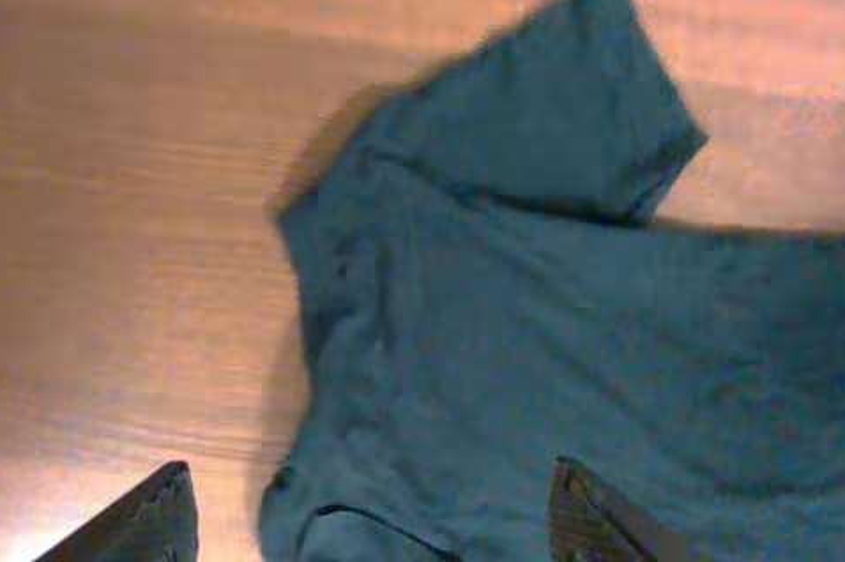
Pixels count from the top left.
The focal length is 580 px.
Sideways move to line up with the T-shirt seen at (538, 331), please. A rough figure will do. Answer: 0.10 metres to the right.
How far forward, along the gripper's axis, is the T-shirt seen at (538, 331) from the tips of the jaws? A rough figure will do. Answer: 0.24 metres.
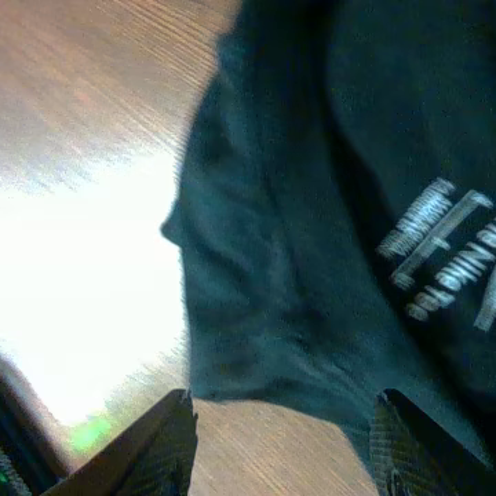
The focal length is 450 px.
Sideways move to line up with the cloth seen at (447, 226), please. A rough figure will do. Answer: 0.05 metres to the right.
How far forward, along the gripper's axis, is the cloth seen at (447, 226) from the tips of the jaws? A rough figure will do. Answer: 0.05 metres.
